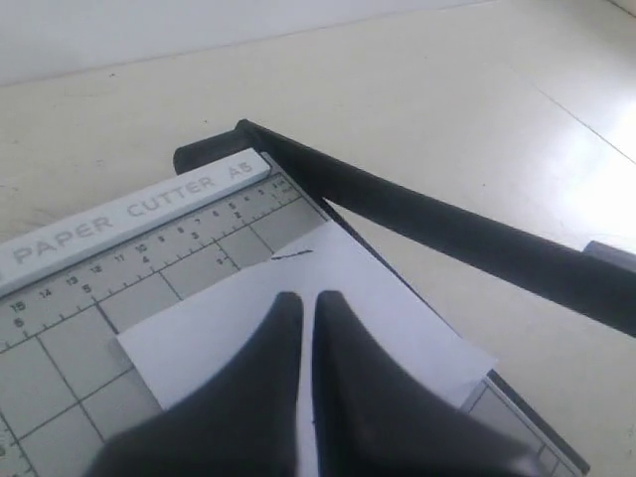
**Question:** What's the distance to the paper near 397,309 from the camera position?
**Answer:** 24 centimeters

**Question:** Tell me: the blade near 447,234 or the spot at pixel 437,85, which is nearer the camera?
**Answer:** the blade near 447,234

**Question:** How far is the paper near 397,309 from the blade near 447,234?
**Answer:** 5 centimeters

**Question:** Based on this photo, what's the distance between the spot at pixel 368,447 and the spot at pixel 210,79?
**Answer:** 36 centimeters

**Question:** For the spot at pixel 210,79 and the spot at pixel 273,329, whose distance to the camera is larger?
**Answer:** the spot at pixel 210,79

